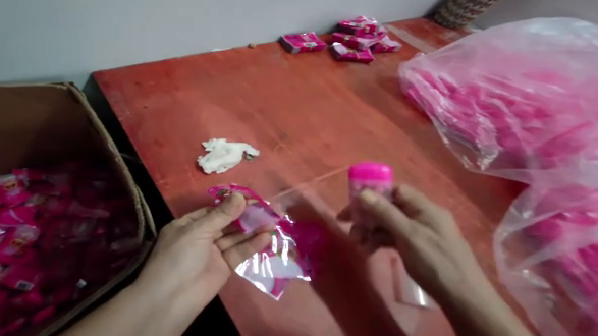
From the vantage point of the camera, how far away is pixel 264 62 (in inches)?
19.76

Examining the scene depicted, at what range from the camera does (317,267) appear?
365mm

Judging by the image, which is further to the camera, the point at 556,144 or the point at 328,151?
the point at 556,144

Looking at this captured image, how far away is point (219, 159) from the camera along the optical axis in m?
0.373

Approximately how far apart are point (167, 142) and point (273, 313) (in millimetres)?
250

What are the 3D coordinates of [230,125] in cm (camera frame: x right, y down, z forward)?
(-9.2, -7.4, 41.6)

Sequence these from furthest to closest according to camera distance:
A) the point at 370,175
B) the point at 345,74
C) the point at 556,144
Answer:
1. the point at 345,74
2. the point at 556,144
3. the point at 370,175

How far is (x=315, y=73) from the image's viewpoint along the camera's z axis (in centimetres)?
53.0

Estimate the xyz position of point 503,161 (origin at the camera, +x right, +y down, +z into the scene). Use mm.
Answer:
(265, -19, 497)

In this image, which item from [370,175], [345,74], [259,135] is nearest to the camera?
[370,175]

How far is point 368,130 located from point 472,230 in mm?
197

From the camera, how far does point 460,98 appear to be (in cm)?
52.2

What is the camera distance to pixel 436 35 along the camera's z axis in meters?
0.734

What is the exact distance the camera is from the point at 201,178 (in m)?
0.365

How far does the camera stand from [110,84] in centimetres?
38.3

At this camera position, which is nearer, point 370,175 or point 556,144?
point 370,175

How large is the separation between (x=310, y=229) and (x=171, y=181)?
0.547 feet

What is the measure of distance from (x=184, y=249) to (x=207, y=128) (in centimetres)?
21.3

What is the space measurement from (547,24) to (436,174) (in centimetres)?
28.5

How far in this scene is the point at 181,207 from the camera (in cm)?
33.9

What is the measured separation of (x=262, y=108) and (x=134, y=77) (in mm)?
198

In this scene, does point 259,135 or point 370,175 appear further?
point 259,135

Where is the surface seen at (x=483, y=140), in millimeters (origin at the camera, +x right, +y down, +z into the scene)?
(251, -58, 508)
